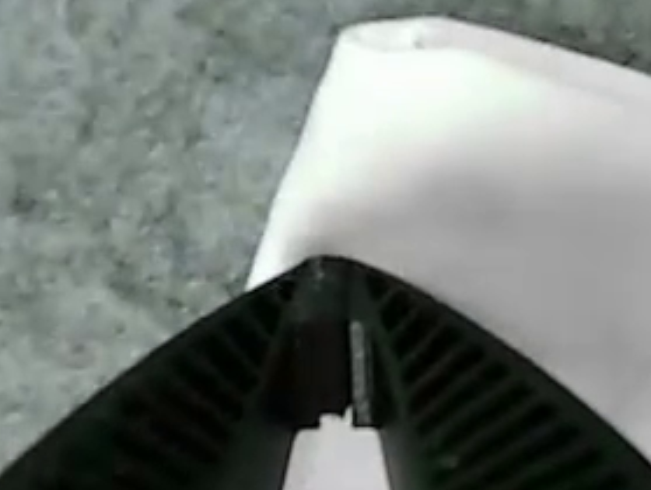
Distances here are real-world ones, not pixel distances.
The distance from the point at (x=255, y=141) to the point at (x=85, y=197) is 2.0 cm.
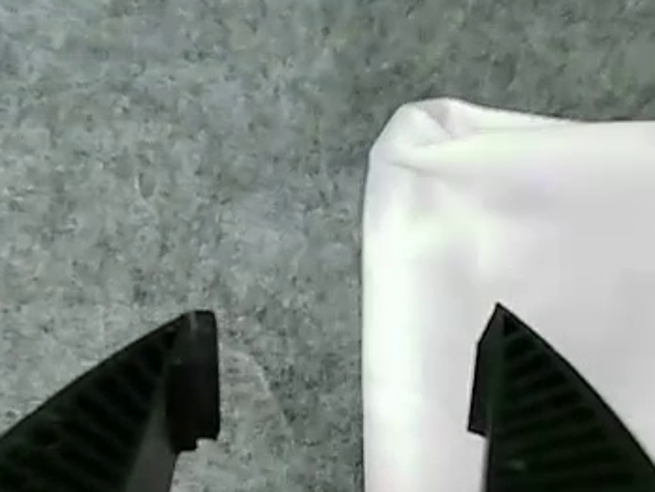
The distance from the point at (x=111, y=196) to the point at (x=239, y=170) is 2.6 cm.
